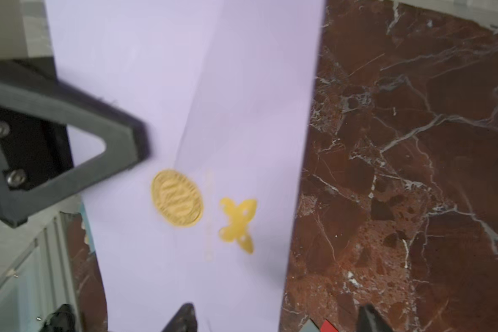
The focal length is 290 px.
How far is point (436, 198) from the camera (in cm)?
31.2
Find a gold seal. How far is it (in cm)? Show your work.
Position in the image: (174, 191)
Edge pixels: (155, 176), (199, 220)
Span in pixels = √((199 - 155)² + (220 - 176)²) = 62 px
Real span ≈ 2.5 cm
Depth = focal length · real span / span in pixels = 290 · 2.5 / 62 = 11.7 cm
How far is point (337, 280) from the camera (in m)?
0.321
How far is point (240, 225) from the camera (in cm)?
11.3
